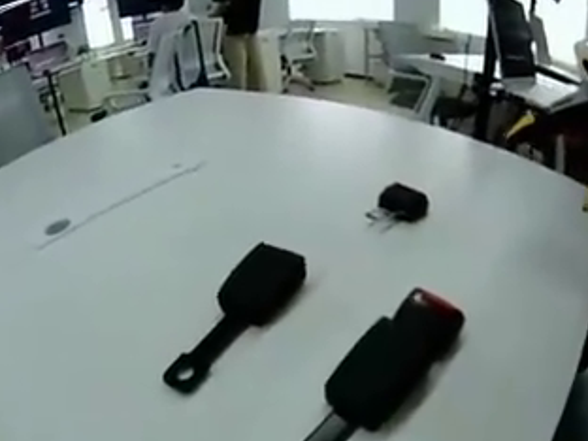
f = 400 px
Query: Could you estimate how much farther the surface at (400, 161) is from the camera than the surface at (449, 219) in centimetres? No need to be exact.
Result: 14 cm
Query: Report the point-to-point distance between the surface at (272, 328) and the surface at (72, 266). Answer in centimetres. No need to be exact.
Result: 25 cm
Query: how far away is the surface at (272, 328) from the camera in this shot
Answer in centimetres. No need to be exact.
Result: 31 cm
Query: Could you estimate how far the surface at (387, 332) is from the camera in centimetres? No need to be exact.
Result: 26 cm
